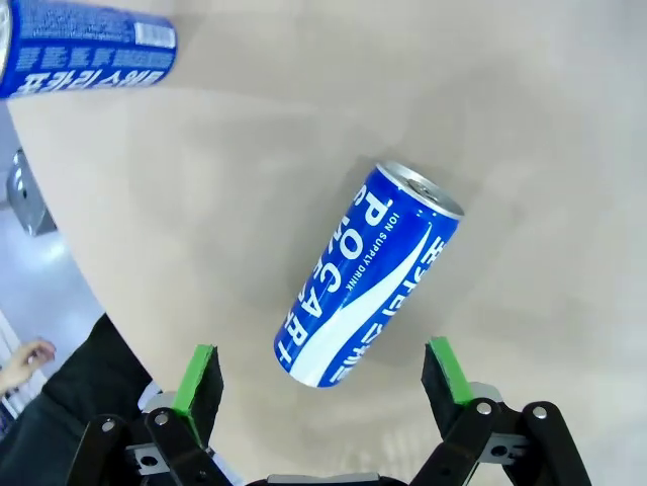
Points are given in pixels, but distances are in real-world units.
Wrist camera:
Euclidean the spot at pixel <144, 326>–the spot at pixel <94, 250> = 3.3 in.
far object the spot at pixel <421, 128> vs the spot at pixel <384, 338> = The spot at pixel <384, 338>.
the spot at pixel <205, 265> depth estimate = 10.3 in.
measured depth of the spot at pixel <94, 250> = 11.5 in.
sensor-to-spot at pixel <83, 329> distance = 66.7 in.
